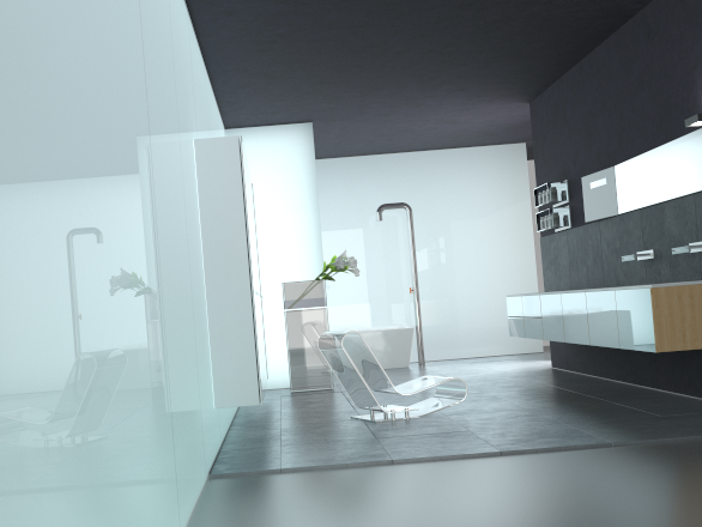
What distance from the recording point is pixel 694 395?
10133mm

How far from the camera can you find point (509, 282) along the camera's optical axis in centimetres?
1923

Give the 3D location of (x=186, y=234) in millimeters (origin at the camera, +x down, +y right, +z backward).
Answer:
(-201, -1129, -7222)

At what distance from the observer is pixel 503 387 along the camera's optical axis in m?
12.7

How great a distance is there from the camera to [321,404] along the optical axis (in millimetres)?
12270

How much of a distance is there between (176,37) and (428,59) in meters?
4.79

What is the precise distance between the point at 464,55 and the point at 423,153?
722 centimetres

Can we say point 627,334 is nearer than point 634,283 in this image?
Yes

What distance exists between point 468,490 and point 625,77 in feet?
21.2

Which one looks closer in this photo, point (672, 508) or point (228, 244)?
point (672, 508)

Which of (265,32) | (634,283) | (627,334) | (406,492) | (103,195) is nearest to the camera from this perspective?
(103,195)

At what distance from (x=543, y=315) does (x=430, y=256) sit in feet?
22.0

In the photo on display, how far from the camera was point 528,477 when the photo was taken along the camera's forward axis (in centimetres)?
654

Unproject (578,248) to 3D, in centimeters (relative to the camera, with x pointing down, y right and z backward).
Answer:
(-18, 282, -1350)

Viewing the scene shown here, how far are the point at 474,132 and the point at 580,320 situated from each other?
7251 mm

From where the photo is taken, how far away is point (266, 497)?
6.44 meters

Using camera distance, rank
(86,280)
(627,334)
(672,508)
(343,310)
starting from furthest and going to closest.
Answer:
(343,310), (627,334), (672,508), (86,280)

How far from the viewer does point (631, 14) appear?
1092 cm

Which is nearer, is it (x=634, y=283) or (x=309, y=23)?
(x=309, y=23)

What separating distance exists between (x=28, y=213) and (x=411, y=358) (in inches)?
656

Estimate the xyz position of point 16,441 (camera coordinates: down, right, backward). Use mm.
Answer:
(393, -739, -2293)

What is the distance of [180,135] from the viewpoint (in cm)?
739

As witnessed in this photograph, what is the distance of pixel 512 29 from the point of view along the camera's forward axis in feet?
36.2
